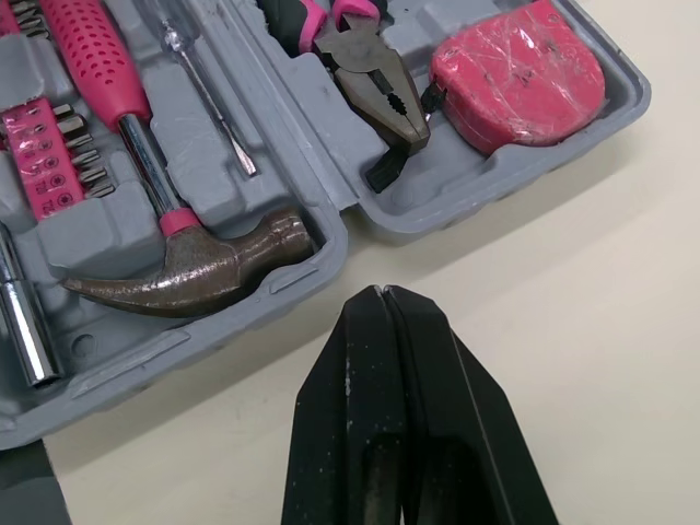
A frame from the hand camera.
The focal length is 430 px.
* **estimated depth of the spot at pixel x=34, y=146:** 142 mm
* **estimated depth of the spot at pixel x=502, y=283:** 154 mm
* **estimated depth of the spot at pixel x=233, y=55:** 152 mm
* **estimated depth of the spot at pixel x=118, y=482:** 130 mm
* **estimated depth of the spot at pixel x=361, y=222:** 157 mm
